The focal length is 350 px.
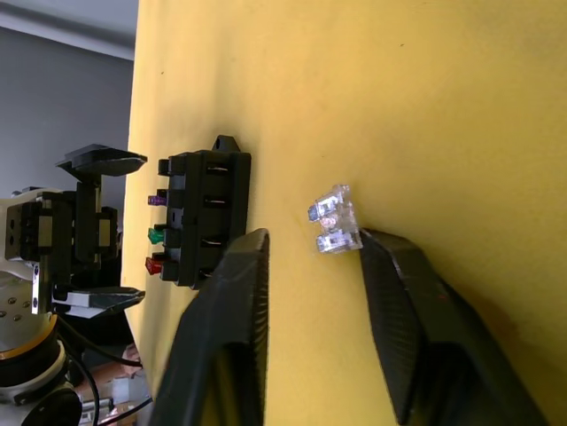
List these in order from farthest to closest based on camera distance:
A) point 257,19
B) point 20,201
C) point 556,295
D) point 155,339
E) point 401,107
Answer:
point 155,339 > point 20,201 > point 257,19 > point 401,107 > point 556,295

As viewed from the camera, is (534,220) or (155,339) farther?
(155,339)

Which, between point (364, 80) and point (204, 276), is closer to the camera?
point (364, 80)

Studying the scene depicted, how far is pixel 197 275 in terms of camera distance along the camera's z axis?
0.163 m

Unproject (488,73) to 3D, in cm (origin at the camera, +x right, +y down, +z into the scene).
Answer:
(4.3, -2.9, 7.2)

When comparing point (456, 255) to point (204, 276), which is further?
point (204, 276)

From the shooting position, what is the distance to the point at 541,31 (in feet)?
0.210

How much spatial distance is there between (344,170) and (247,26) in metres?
0.110

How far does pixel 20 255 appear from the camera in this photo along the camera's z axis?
0.213 metres

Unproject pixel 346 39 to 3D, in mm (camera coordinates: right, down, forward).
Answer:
(20, -54, 109)

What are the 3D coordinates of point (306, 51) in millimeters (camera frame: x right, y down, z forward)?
(9, -58, 128)

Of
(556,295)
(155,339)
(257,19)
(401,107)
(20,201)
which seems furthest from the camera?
(155,339)

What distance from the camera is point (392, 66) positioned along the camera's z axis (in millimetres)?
93

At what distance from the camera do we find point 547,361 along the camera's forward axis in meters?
0.062

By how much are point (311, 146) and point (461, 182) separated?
0.058 m

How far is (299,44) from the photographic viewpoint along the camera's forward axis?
132 millimetres

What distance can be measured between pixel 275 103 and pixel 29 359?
0.321m

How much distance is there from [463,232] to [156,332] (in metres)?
0.294

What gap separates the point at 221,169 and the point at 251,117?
0.030 m

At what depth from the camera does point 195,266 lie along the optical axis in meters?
0.162

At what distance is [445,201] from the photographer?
0.260 ft

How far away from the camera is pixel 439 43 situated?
0.081 m
